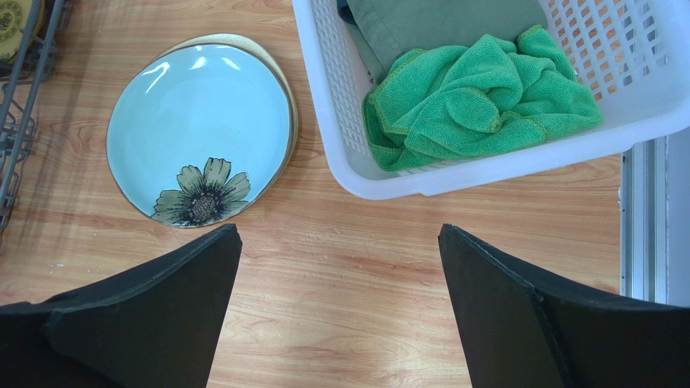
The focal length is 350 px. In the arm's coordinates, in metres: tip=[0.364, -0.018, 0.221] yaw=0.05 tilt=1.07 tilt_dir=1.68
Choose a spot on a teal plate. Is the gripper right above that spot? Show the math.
Teal plate: pixel (199, 133)
Where the gripper would land: (366, 246)
Offset right in the picture ≈ -0.176 m
Offset up in the picture ≈ 0.122 m
Picture right, in the arm's axes = (cos(yaw), sin(yaw)) = (cos(0.05), sin(0.05)) = (0.999, 0.050)
Picture up, in the arm's axes = (-sin(yaw), cos(yaw)) = (-0.050, 0.999)
Move = offset right · picture right + offset up · picture up = -0.176 · (0.999, 0.050) + 0.122 · (-0.050, 0.999) = (-0.182, 0.113) m
Target = tip + move = (0.364, -0.018) + (-0.182, 0.113) = (0.182, 0.095) m
Length of the move = √((-0.182)² + 0.113²) = 0.214 m
Lined up (within 0.02 m)? 0.214 ≥ 0.02, so no
